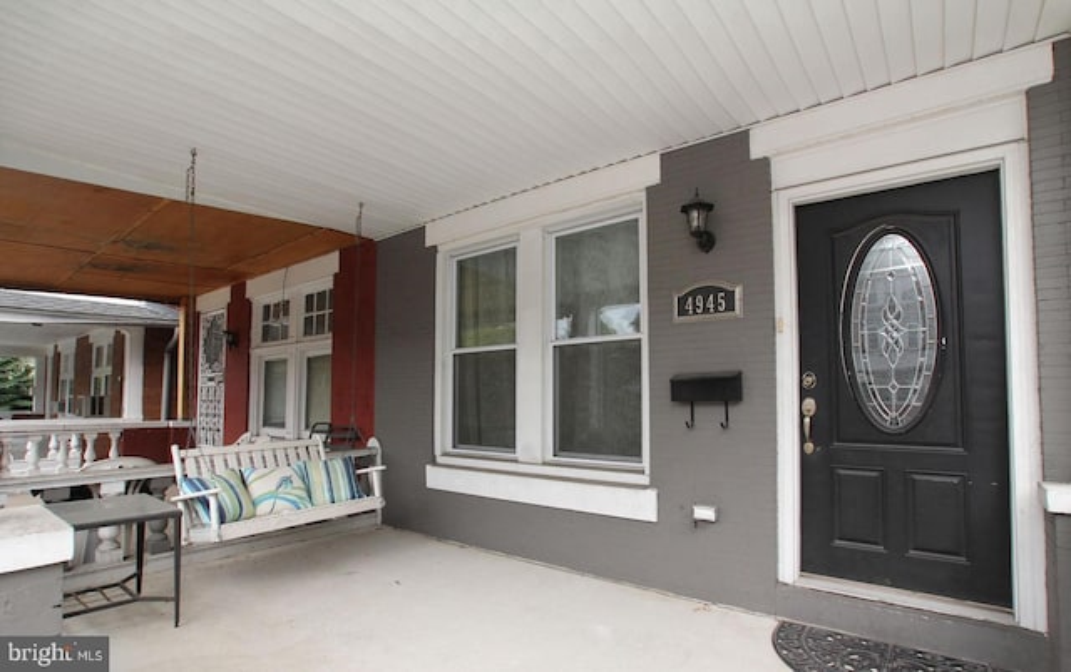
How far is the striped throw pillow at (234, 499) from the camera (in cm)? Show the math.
Endpoints: (223, 471), (241, 521)
True size ~ 32.5 cm
Apparent size = sqrt((241 - 223)**2 + (521 - 471)**2) = 53 px
Focal length ~ 610 px
Distance from the camera = focal length * true size / apparent size = 610 * 32.5 / 53 = 374.1 cm
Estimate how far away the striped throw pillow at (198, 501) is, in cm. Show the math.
Endpoints: (186, 476), (207, 525)
True size ~ 30.6 cm
Apparent size = sqrt((207 - 186)**2 + (525 - 476)**2) = 53 px
Distance from the camera = focal length * true size / apparent size = 610 * 30.6 / 53 = 352.2 cm
